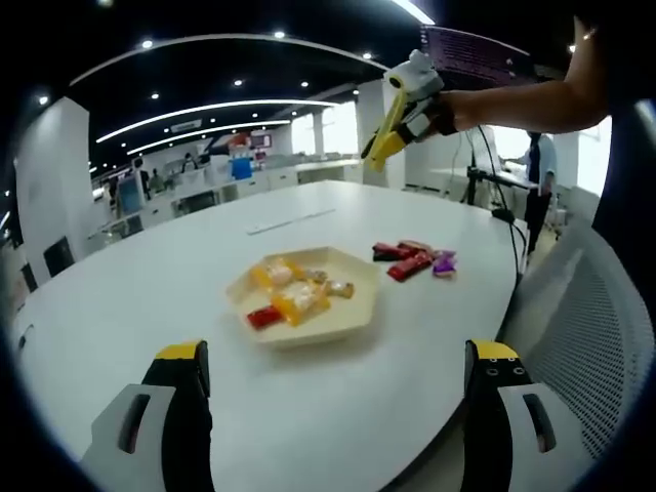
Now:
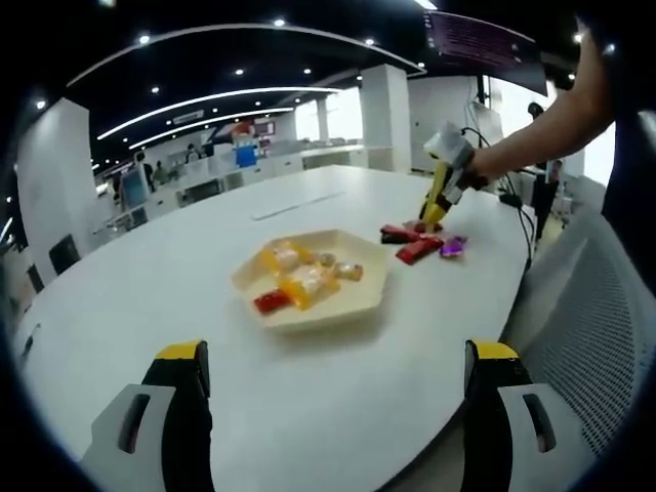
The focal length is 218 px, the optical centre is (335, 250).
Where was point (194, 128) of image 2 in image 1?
[191, 137]
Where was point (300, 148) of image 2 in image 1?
[296, 161]
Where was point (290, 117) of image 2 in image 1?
[286, 130]
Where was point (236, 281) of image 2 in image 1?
[230, 295]
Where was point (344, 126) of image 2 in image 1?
[340, 140]
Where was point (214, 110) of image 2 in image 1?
[212, 120]
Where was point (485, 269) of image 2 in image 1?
[475, 285]
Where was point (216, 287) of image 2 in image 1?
[210, 301]
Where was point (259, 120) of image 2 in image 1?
[256, 132]
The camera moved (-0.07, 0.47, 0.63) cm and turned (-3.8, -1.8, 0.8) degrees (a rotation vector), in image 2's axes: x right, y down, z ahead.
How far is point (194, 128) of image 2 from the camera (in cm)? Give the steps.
Match in image 1: (191, 137)
Lens distortion: too large to triangulate
Depth by eye ≈ 487.6 cm
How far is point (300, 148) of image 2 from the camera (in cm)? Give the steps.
Match in image 1: (296, 161)
Lens distortion: too large to triangulate
Depth by eye ≈ 399.2 cm
